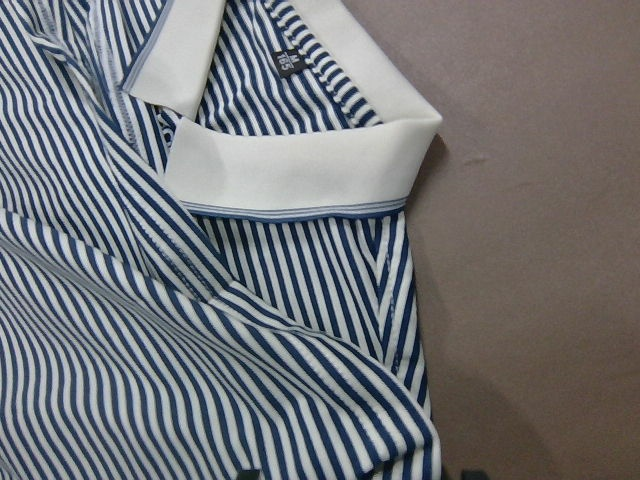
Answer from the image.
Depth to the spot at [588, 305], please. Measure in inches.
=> 6.5 in.
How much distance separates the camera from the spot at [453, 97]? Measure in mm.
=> 199 mm from the camera.
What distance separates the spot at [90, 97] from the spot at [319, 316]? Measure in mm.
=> Somewhere around 174 mm.
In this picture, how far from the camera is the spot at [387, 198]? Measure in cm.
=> Depth: 18.9 cm.
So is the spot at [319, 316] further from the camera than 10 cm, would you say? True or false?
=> True.
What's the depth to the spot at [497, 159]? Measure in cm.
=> It's 18.8 cm away.
